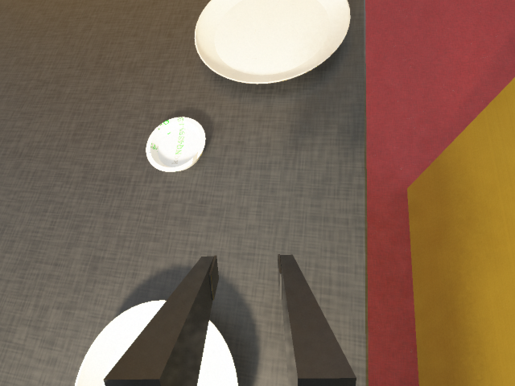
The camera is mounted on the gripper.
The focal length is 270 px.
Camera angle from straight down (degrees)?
roughly 23°
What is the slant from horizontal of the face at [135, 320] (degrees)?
roughly 53°
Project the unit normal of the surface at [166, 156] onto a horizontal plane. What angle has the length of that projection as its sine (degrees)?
roughly 0°
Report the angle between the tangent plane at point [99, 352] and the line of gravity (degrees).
roughly 32°
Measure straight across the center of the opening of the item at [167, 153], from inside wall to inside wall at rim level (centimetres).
roughly 4.9 cm
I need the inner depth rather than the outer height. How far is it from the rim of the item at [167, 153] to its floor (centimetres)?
roughly 0.7 cm
